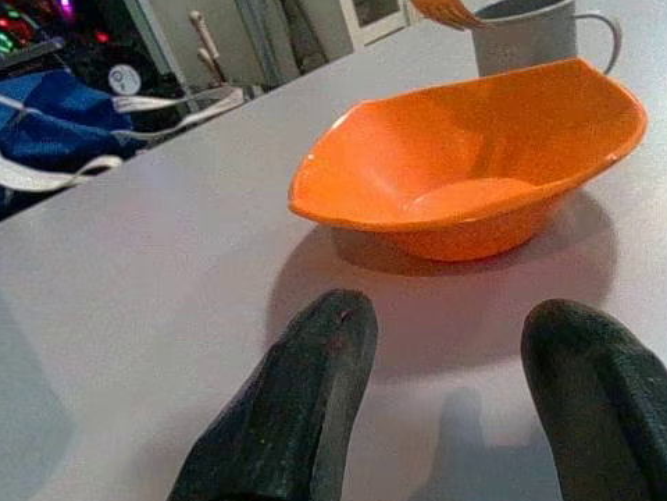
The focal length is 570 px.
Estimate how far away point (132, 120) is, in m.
0.864
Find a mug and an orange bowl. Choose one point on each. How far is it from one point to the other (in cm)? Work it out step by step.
Mug: pixel (537, 27), depth ≈ 40.1 cm
Orange bowl: pixel (468, 153), depth ≈ 37.2 cm
Offset in the image plane ≈ 11.0 cm
Depth offset = 40.1 − 37.2 = 2.9 cm
Straight-line distance = √(offset in the image plane² + depth offset²) = √(11.0² + 2.9²) = 11.4 cm
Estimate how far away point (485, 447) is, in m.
0.202
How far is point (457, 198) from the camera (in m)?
0.355
